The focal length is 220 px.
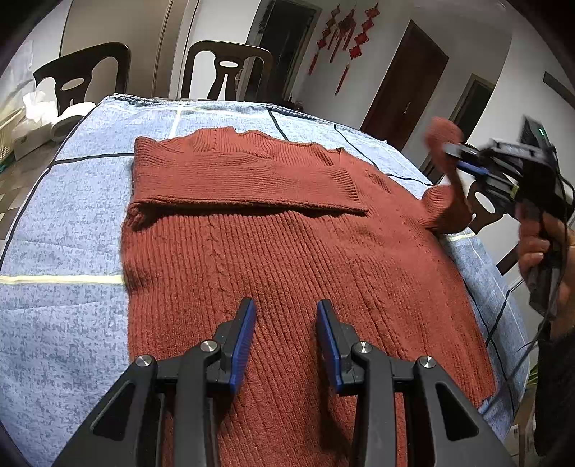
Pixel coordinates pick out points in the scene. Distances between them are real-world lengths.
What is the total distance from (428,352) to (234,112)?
418mm

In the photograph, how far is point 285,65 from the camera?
262.9cm

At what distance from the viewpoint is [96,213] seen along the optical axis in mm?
126

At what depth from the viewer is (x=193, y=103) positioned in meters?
0.306

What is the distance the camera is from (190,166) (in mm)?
182

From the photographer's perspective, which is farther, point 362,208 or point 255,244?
point 362,208

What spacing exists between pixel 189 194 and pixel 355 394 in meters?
0.159

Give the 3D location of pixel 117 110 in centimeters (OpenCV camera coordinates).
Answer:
(-26.5, -21.6, 22.6)

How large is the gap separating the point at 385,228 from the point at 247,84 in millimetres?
3386

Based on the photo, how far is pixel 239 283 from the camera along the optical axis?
5.00 inches

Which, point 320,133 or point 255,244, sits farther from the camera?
point 320,133

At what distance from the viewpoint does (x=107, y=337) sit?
0.269 ft

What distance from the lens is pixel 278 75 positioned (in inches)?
109.34

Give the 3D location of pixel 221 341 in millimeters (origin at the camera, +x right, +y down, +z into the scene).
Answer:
(-26, 39, 81)

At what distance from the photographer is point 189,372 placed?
61mm

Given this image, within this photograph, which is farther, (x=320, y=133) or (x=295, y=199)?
(x=320, y=133)

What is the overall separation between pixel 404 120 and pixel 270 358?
3.180m

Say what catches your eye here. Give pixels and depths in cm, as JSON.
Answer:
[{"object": "rust knit sweater", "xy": [288, 252], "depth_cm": 15.4}]
